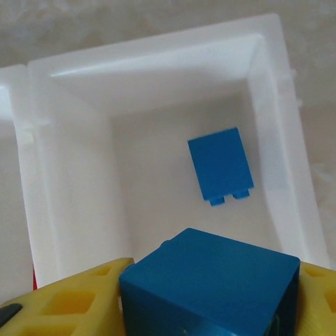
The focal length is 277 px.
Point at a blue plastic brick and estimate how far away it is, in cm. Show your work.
Position in the image: (207, 269)
Edge pixels: (120, 282), (298, 282)
Apparent size = 298 - 120 = 178 px
Physical size ≈ 4.8 cm
Depth = focal length · physical size / apparent size = 277 · 4.8 / 178 = 7.5 cm
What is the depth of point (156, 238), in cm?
20.0
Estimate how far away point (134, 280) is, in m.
0.073
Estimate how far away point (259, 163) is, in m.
0.201
